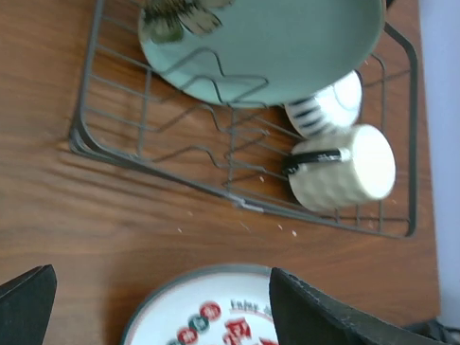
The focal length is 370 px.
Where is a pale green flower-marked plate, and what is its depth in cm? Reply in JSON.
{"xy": [283, 40], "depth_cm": 31.2}
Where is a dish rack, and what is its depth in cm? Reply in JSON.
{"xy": [135, 123], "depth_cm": 36.0}
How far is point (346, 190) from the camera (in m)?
0.39
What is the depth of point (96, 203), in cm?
33.4
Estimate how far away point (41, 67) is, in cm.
31.6
